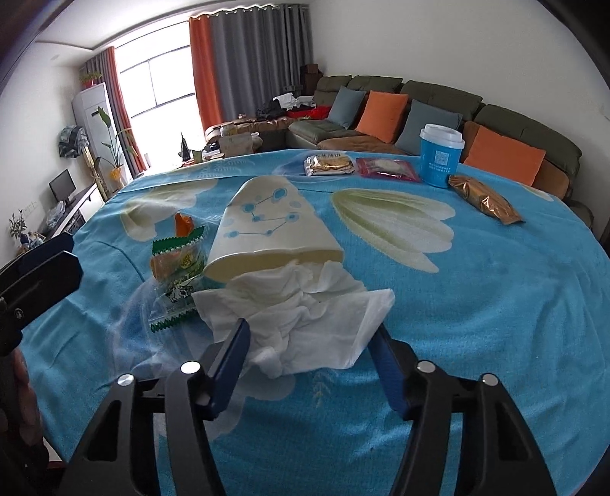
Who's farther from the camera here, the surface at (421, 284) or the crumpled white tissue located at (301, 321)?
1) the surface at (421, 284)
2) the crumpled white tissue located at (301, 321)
1
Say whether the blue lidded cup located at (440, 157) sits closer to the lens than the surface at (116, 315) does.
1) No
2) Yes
1
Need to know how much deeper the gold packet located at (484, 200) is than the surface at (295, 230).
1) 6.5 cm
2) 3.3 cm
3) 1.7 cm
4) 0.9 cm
1
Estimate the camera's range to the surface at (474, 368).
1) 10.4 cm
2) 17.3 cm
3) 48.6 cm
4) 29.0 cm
1
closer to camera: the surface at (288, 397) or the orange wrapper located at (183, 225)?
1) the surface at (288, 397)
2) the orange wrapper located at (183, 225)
1
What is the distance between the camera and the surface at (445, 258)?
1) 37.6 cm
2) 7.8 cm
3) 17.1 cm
3
